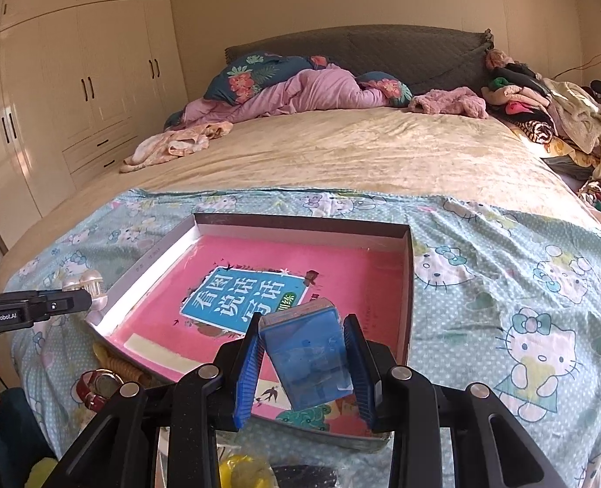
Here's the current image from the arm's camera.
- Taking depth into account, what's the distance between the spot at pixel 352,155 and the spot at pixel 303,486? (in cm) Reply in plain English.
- Straight-line distance, the spot at pixel 352,155 to the spot at pixel 303,486: 62.7 centimetres.
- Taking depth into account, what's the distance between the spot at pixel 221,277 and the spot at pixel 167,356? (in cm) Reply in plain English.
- Straight-line distance, the spot at pixel 221,277 to the spot at pixel 167,356: 11.5 centimetres.
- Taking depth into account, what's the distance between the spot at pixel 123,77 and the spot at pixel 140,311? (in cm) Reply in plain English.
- Straight-line distance, the spot at pixel 123,77 to the spot at pixel 140,311: 257.2 centimetres.
